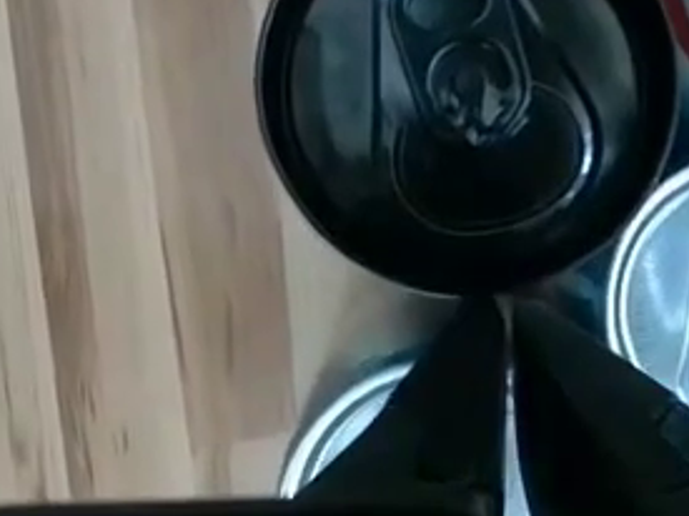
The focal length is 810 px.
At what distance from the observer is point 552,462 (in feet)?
0.265

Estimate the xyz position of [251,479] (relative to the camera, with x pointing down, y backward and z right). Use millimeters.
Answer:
(80, -311, -32)

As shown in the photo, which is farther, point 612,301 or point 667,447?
point 612,301

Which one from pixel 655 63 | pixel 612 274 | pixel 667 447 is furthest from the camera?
pixel 612 274

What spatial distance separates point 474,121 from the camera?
0.105 metres

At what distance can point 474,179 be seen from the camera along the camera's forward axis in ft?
0.350

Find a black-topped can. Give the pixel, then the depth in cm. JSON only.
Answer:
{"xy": [464, 81], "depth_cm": 10.4}

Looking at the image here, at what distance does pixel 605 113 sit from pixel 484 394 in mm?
48

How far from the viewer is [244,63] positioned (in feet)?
0.984

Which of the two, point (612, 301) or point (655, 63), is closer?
point (655, 63)

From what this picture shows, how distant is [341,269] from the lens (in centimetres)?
30.3

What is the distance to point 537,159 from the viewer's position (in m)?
0.105

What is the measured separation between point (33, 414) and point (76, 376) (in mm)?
20

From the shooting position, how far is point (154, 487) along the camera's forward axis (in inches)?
12.31

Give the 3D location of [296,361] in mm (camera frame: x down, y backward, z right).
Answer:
(37, -307, -16)

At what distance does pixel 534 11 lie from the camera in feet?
0.337

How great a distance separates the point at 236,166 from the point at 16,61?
0.088 m
